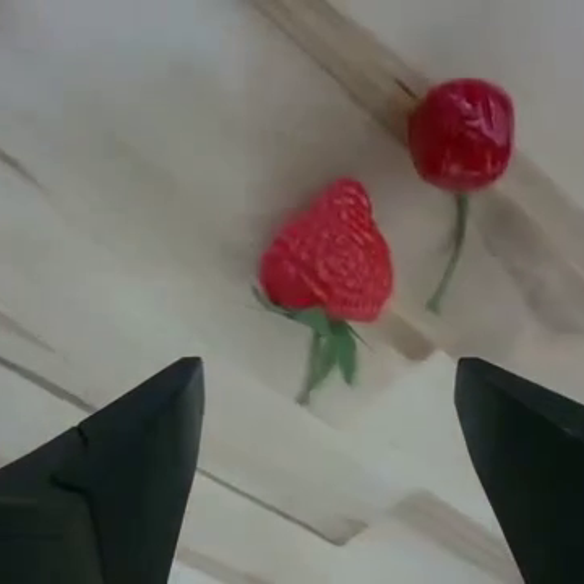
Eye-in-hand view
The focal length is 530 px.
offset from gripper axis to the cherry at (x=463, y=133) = 2.6 centimetres to the right, 4.8 centimetres up.
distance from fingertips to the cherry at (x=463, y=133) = 5.9 centimetres.
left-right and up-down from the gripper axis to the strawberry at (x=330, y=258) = 0.3 centimetres to the left, 2.2 centimetres up.
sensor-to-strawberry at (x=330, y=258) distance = 11.7 centimetres.
